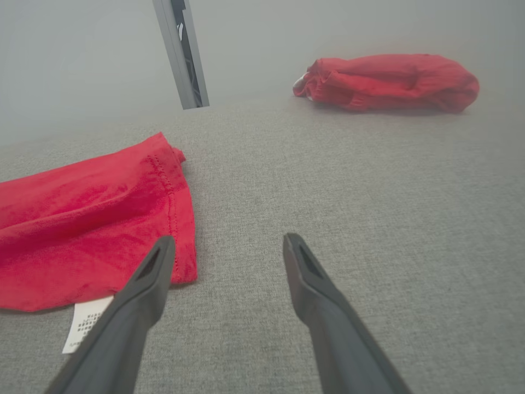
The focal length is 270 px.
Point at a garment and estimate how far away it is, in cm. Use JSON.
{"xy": [381, 81], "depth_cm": 26.5}
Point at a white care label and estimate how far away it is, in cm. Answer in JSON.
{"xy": [90, 310], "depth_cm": 16.1}
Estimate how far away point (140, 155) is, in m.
0.200
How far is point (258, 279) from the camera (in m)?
0.156
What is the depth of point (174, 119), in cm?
36.9
